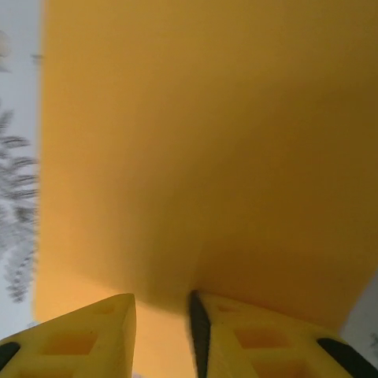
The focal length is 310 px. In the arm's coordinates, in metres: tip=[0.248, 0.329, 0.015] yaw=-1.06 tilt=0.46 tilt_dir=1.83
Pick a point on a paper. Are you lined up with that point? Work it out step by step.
Paper: at (223, 142)
Spot straight below the gripper: (169, 303)
Error right in the picture: about 0.015 m
Error up in the picture: about 0.051 m
Picture right, in the arm's axes = (cos(yaw), sin(yaw)) = (cos(-1.06), sin(-1.06)) = (0.489, -0.872)
Picture up, in the arm's axes = (-sin(yaw), cos(yaw)) = (0.872, 0.489)
Move = error right * picture right + error up * picture up = 0.015 * (0.489, -0.872) + 0.051 * (0.872, 0.489) = (0.052, 0.012) m
Goal = tip + move = (0.248, 0.329) + (0.052, 0.012) = (0.300, 0.341) m
Length of the move = sqrt(0.052^2 + 0.012^2) = 0.053 m
Lined up (within 0.02 m)? 0.053 >= 0.02, so no
